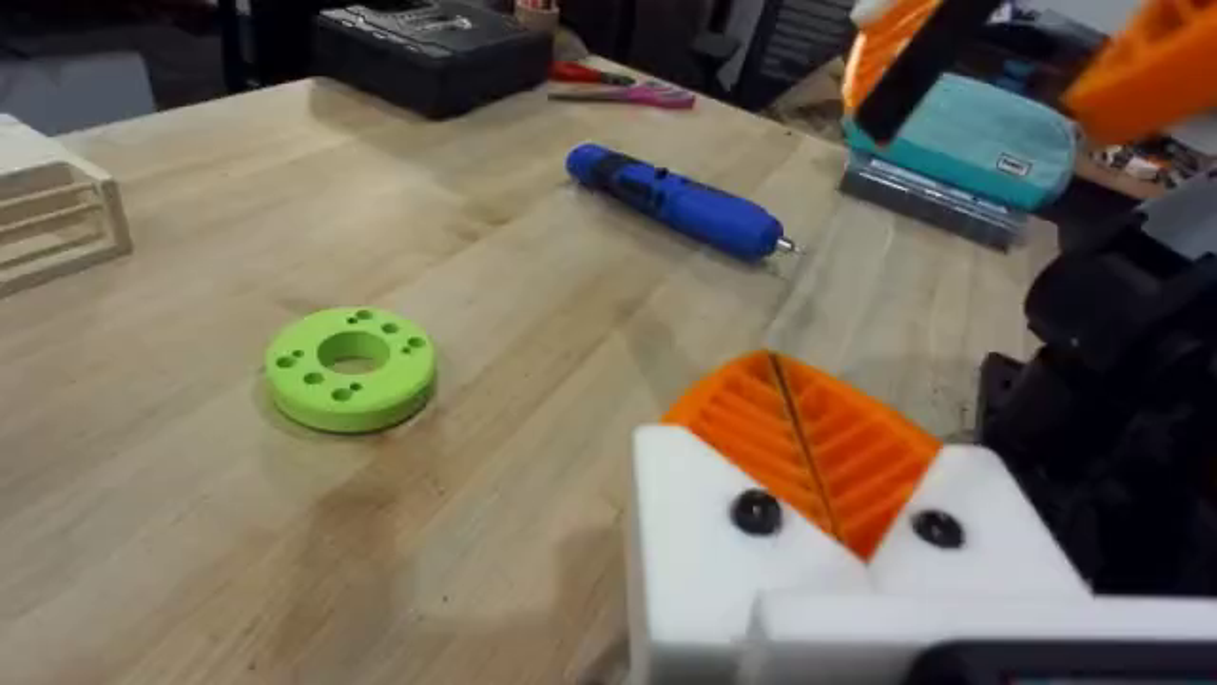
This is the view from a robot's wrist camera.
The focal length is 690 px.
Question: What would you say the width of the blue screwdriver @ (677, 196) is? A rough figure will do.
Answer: About 46 millimeters, judging by the image.

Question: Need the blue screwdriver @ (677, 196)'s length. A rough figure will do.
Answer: My estimate is 218 millimeters.

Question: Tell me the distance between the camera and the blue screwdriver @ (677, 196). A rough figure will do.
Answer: That's 594 millimeters.

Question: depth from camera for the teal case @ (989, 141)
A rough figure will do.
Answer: The camera is 739 millimeters from the teal case @ (989, 141).

